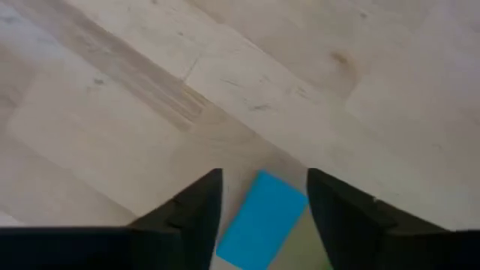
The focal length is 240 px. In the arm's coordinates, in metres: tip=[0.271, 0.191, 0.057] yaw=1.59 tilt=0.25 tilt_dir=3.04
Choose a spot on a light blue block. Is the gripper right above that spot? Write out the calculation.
Light blue block: at (258, 220)
Where the gripper would land: (252, 152)
Offset right in the picture ≈ 0.002 m
Offset up in the picture ≈ -0.044 m
Picture right, in the arm's axes = (cos(yaw), sin(yaw)) = (cos(1.59), sin(1.59)) = (-0.019, 1.000)
Picture up, in the arm's axes = (-sin(yaw), cos(yaw)) = (-1.000, -0.019)
Move = offset right * picture right + offset up * picture up = 0.002 * (-0.019, 1.000) + (-0.044) * (-1.000, -0.019) = (0.044, 0.003) m
Target = tip + move = (0.271, 0.191) + (0.044, 0.003) = (0.315, 0.194) m
Distance to move = sqrt(0.044^2 + 0.003^2) = 0.044 m
Lined up (within 0.02 m)? 0.044 >= 0.02, so no
